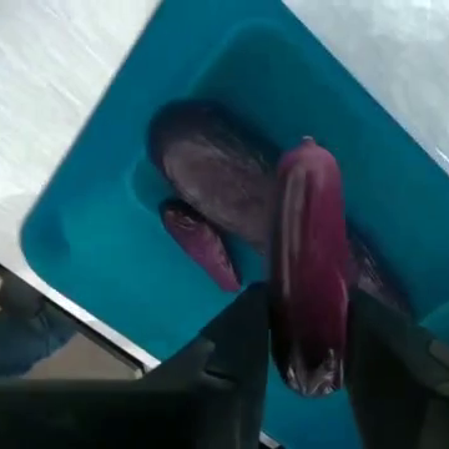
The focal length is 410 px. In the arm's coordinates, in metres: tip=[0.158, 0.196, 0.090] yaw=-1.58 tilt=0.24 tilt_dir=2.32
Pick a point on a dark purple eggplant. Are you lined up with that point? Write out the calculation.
Dark purple eggplant: at (309, 263)
Where the gripper would land: (306, 296)
Gap right in the image ≈ 0.002 m
Gap up in the image ≈ 0.019 m
Image right, in the arm's axes = (cos(yaw), sin(yaw)) = (cos(-1.58), sin(-1.58)) = (-0.009, -1.000)
Image up, in the arm's axes = (-sin(yaw), cos(yaw)) = (1.000, -0.009)
Move = gap right × image right + gap up × image up = 0.002 × (-0.009, -1.000) + 0.019 × (1.000, -0.009) = (0.019, -0.002) m
Goal = tip + move = (0.158, 0.196) + (0.019, -0.002) = (0.177, 0.194) m
Distance to move = √(0.019² + (-0.002)²) = 0.019 m
Lined up (within 0.02 m)? 0.019 < 0.02, so yes
